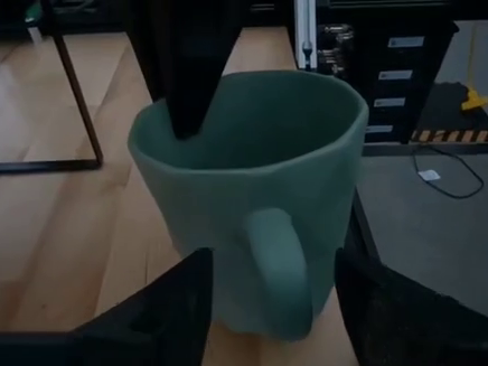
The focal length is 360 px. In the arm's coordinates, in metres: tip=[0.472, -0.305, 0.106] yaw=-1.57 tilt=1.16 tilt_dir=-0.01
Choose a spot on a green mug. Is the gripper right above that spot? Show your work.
Green mug: at (252, 183)
Where the gripper would land: (280, 267)
Error right in the picture: about -0.009 m
Error up in the picture: about 0.010 m
Picture right, in the arm's axes = (cos(yaw), sin(yaw)) = (cos(-1.57), sin(-1.57)) = (0.001, -1.000)
Picture up, in the arm's axes = (-sin(yaw), cos(yaw)) = (1.000, 0.001)
Move = error right * picture right + error up * picture up = -0.009 * (0.001, -1.000) + 0.010 * (1.000, 0.001) = (0.010, 0.009) m
Target = tip + move = (0.472, -0.305) + (0.010, 0.009) = (0.482, -0.296) m
Distance to move = sqrt(0.010^2 + 0.009^2) = 0.013 m
Lined up (within 0.02 m)? 0.013 < 0.02, so yes
